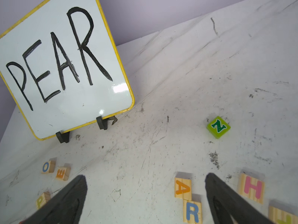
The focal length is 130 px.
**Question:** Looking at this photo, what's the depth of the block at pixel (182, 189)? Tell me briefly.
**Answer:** The block at pixel (182, 189) sits 23.0 centimetres from the camera.

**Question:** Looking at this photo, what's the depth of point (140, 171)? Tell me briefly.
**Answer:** Point (140, 171) sits 27.8 centimetres from the camera.

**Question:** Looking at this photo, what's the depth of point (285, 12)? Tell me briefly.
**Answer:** Point (285, 12) sits 30.5 centimetres from the camera.

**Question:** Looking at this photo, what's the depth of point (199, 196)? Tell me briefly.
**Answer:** Point (199, 196) sits 23.1 centimetres from the camera.

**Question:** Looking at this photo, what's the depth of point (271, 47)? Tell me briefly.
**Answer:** Point (271, 47) sits 28.7 centimetres from the camera.

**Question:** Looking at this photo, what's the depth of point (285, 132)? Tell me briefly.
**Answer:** Point (285, 132) sits 22.8 centimetres from the camera.

